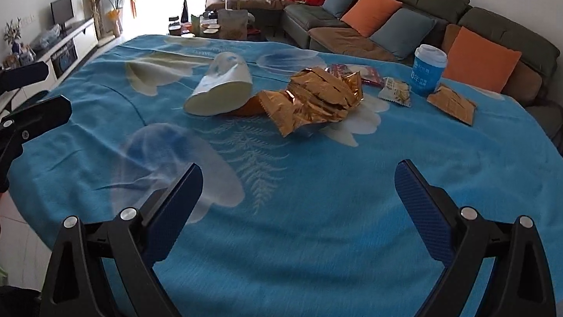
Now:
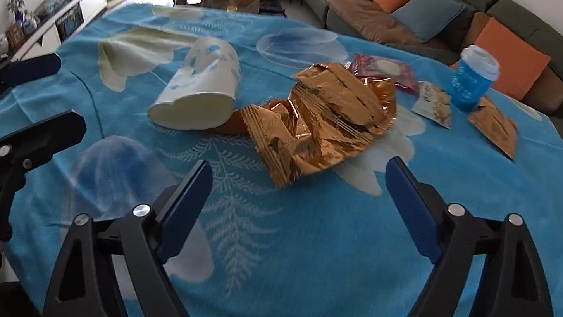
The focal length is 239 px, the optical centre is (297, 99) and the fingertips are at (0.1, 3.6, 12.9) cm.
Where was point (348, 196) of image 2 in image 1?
[334, 147]
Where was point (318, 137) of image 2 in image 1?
[308, 110]
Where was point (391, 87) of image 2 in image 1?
[358, 79]
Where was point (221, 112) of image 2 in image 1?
[243, 97]
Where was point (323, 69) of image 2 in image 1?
[308, 71]
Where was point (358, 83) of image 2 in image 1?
[334, 78]
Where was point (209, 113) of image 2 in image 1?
[234, 98]
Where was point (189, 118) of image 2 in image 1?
[219, 103]
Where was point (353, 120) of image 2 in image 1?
[332, 101]
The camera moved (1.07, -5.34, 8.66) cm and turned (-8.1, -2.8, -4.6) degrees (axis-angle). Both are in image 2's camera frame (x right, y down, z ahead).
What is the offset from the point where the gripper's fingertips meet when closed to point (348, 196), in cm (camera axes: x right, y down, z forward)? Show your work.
Same point in image 1: (334, 147)
Lens distortion: too large to triangulate
Estimated depth: about 16.5 cm
Right of the camera: about 3.8 cm
Down from the camera: about 7.2 cm
Offset = (right, down, depth) - fingertips = (3.8, 7.2, 16.5) - (0.1, 3.6, 12.9) = (3.7, 3.6, 3.6) cm
Would closing now pinch that exact spot? no
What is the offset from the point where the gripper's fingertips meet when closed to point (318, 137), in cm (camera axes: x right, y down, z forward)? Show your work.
Same point in image 1: (308, 110)
Lens distortion: small
Without the rotation = (308, 110) rotated by (8.1, 2.8, 4.6) degrees = (320, 77)
Parallax in y = 77 - 137 = -60 px
Pixels from centre = 77 - 99 = -22 px
Depth = (focal length * move down - pixels from centre * move ahead) / parallax = (239 * (-5.34) - (-22) * 8.66) / (-60) = (-1276.26 - (-190.52)) / (-60) = -1085.74 / (-60) = 18.1 cm
Right of the camera = (x - centre x) * depth / focal length = (318 - 297) * 18.1 / 239 = 1.6 cm
Down from the camera = (y - centre y) * depth / focal length = (137 - 99) * 18.1 / 239 = 2.9 cm
Offset = (right, down, depth) - fingertips = (1.6, 2.9, 18.1) - (0.1, 3.6, 12.9) = (1.5, -0.7, 5.2) cm
Would closing now pinch that exact spot? no
